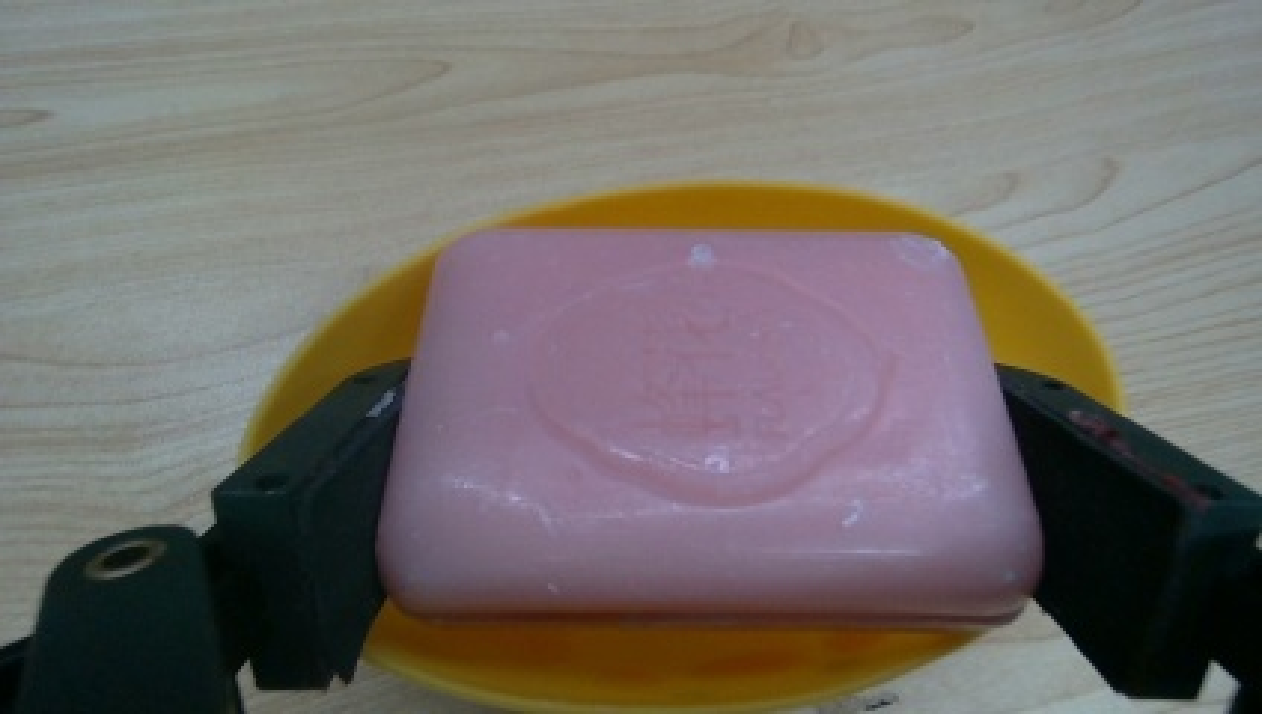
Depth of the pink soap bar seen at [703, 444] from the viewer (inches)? 2.9 in.
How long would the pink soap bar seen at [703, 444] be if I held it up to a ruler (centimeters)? 7.3 cm.
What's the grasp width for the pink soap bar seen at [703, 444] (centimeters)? 4.9 cm.
